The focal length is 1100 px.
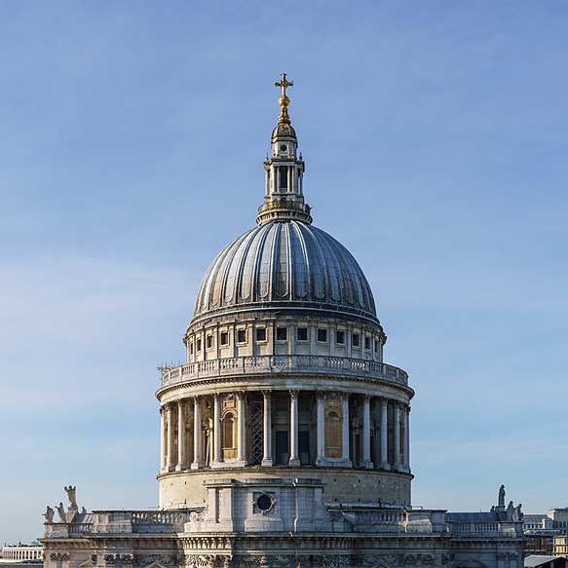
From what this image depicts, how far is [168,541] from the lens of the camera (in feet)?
260

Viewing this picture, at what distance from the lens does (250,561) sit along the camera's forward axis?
239 feet

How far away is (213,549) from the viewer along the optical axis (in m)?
73.9

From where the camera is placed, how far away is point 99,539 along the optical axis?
7942cm

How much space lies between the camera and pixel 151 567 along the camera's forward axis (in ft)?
260

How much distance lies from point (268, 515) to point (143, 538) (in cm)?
1099

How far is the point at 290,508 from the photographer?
242 ft

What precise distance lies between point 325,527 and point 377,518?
234 inches

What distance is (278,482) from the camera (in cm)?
7399

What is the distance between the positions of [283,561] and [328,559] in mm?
3352

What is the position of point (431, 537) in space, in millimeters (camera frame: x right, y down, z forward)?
(10322, 17778, 77433)

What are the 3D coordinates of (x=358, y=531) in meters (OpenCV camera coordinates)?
(5.22, 17.45, 77.81)

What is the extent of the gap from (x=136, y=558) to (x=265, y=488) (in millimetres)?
12649

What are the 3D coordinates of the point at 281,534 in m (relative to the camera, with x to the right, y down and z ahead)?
(-0.19, 16.50, 72.68)

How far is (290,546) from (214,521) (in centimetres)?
536

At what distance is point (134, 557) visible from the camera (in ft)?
261

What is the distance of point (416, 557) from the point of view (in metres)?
77.7

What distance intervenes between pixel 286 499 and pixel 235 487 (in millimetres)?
3540
